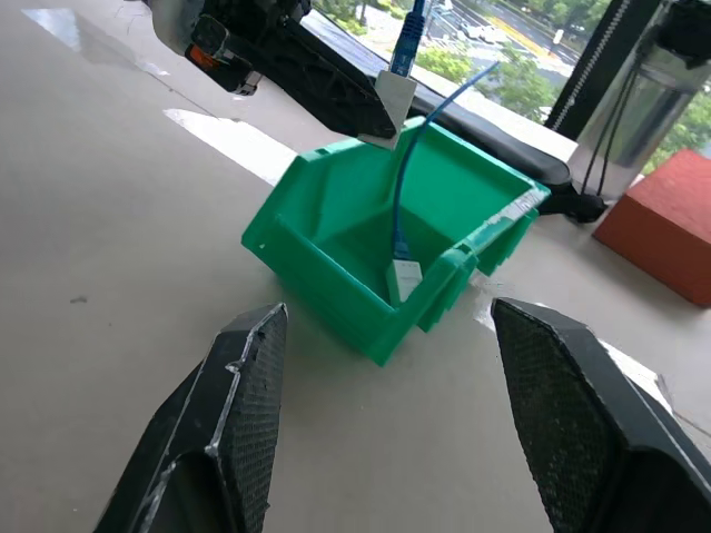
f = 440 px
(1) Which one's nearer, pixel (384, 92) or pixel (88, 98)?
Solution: pixel (384, 92)
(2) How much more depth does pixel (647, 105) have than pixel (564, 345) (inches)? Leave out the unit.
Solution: 14.3
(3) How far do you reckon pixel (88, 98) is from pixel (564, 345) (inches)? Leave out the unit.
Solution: 18.3
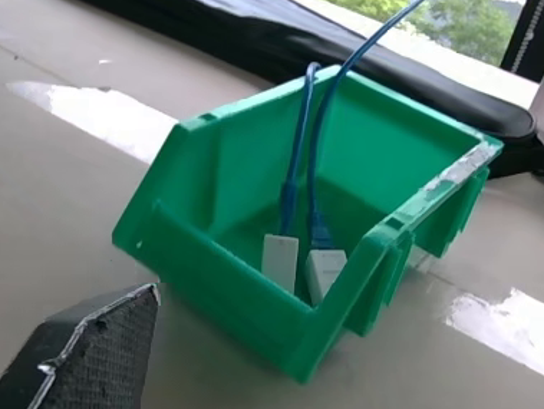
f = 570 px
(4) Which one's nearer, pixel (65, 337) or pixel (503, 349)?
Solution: pixel (65, 337)
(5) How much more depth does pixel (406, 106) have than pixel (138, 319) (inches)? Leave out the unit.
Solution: 9.6
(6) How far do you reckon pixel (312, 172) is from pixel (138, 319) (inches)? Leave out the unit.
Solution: 9.2
